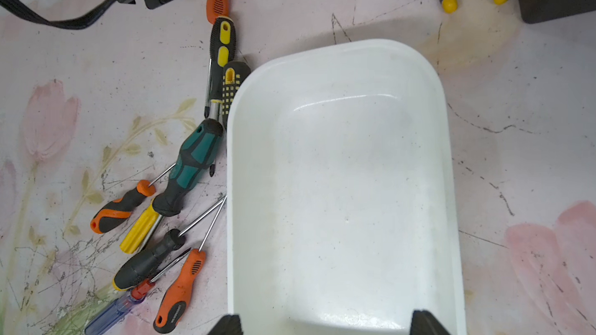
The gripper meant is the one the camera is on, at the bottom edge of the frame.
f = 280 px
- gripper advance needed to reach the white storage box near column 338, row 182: 16.7 cm
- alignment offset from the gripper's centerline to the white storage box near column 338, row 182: 1.3 cm to the right, 4.1 cm down
